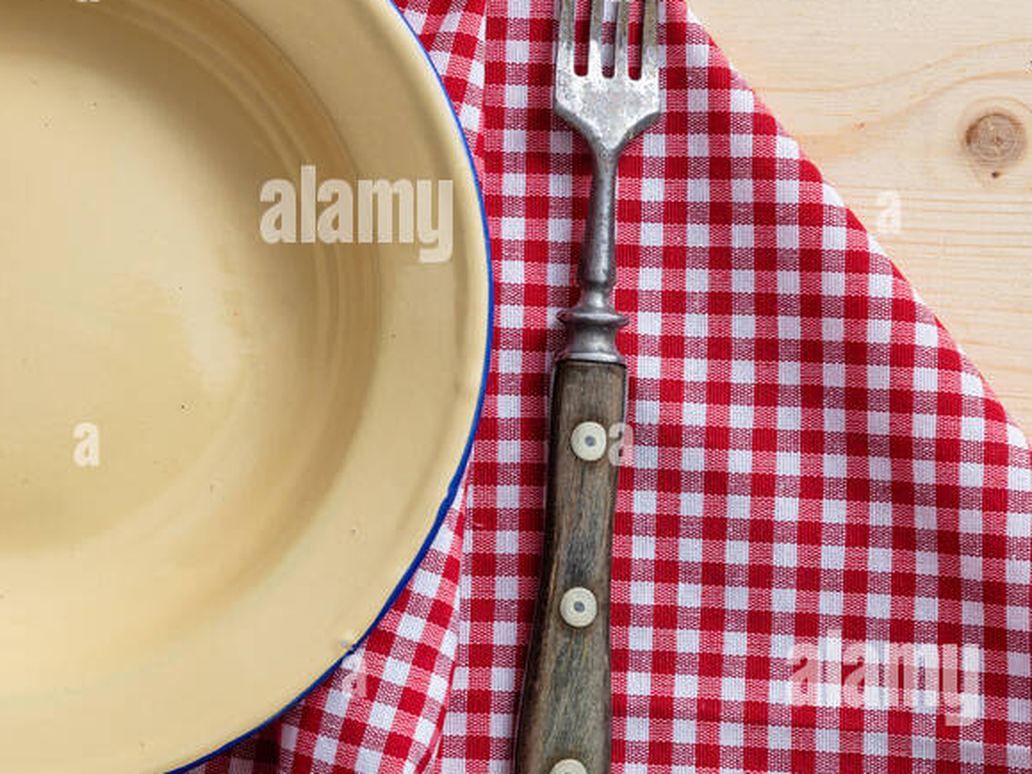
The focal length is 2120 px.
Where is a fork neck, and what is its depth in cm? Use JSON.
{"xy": [596, 277], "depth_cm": 42.3}
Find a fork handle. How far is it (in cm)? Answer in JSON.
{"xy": [571, 623], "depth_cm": 42.0}
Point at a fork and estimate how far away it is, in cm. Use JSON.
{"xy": [590, 386], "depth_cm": 42.0}
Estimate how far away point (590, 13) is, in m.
0.432
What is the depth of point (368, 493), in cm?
40.1
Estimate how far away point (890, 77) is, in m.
0.458
